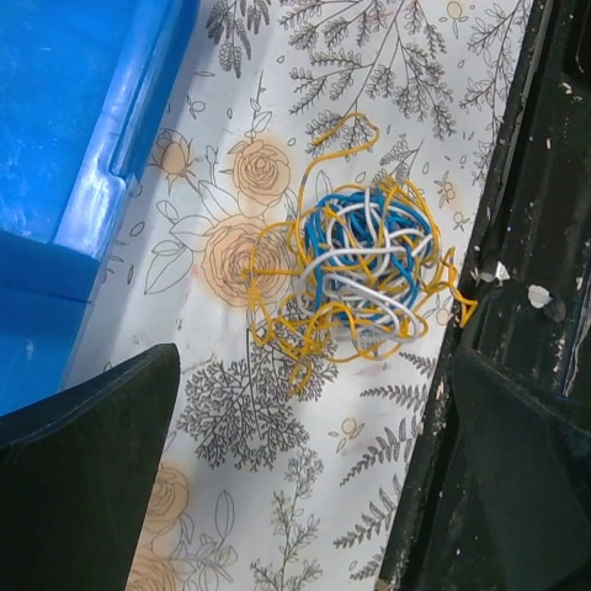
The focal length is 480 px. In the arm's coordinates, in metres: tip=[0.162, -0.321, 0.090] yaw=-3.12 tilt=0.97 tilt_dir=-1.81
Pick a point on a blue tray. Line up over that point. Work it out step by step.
Blue tray: at (54, 86)
Spot straight below the gripper: (261, 346)
Gap right in the picture ~ -0.085 m
Gap up in the picture ~ 0.102 m
Picture right, in the arm's axes = (cos(yaw), sin(yaw)) = (cos(-3.12), sin(-3.12)) = (-1.000, -0.022)
Picture up, in the arm's axes = (-sin(yaw), cos(yaw)) = (0.022, -1.000)
Move = gap right * picture right + gap up * picture up = -0.085 * (-1.000, -0.022) + 0.102 * (0.022, -1.000) = (0.087, -0.100) m
Target = tip + move = (0.162, -0.321) + (0.087, -0.100) = (0.249, -0.421) m
Distance to move = sqrt(0.087**2 + (-0.100)**2) = 0.133 m
Already lined up (within 0.02 m)? 0.133 >= 0.02, so no
